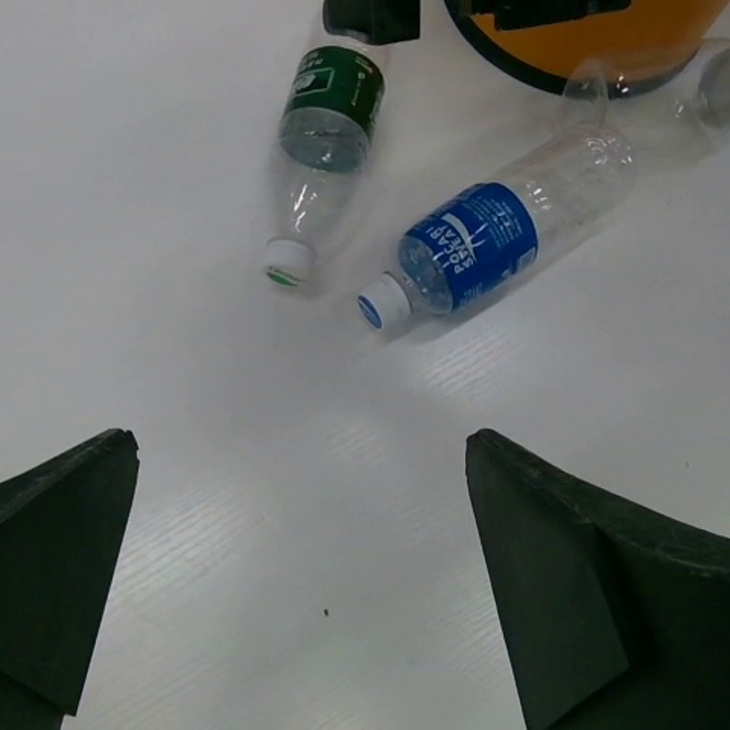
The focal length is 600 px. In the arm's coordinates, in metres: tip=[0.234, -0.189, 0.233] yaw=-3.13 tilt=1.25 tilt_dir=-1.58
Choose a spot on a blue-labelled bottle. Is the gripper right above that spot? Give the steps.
Blue-labelled bottle: pixel (539, 204)
Going straight down, the gripper lands at: (291, 531)
Error right in the image ≈ 0.151 m
Error up in the image ≈ 0.192 m
Image right, in the arm's axes = (cos(yaw), sin(yaw)) = (cos(-3.13), sin(-3.13)) = (-1.000, -0.012)
Image up, in the arm's axes = (-sin(yaw), cos(yaw)) = (0.012, -1.000)
Move = error right × image right + error up × image up = 0.151 × (-1.000, -0.012) + 0.192 × (0.012, -1.000) = (-0.149, -0.194) m
New position = tip + move = (0.234, -0.189) + (-0.149, -0.194) = (0.085, -0.383) m
Distance to move = √((-0.149)² + (-0.194)²) = 0.245 m
Lined up (within 0.02 m)? 0.245 ≥ 0.02, so no
